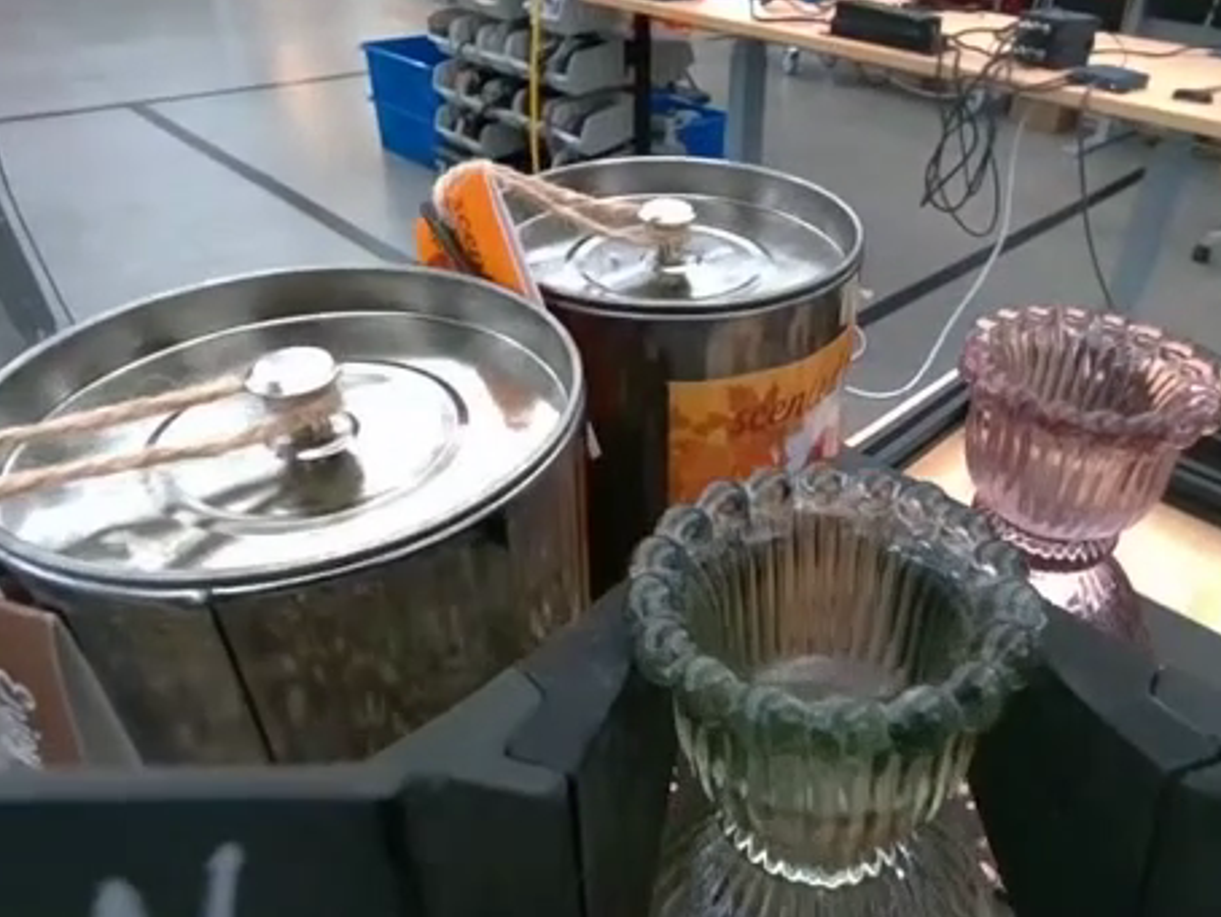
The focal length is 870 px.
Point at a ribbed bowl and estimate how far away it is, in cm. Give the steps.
Location: (687, 740)
Opposite edges: (671, 696), (1009, 696)
Size in the image = 1009 - 671 = 338 px
True size: about 3.1 cm
Distance from the camera = focal length * true size / size in the image = 870 * 3.1 / 338 = 8.0 cm
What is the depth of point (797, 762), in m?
0.078
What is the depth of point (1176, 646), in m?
0.198
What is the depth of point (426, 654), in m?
0.102
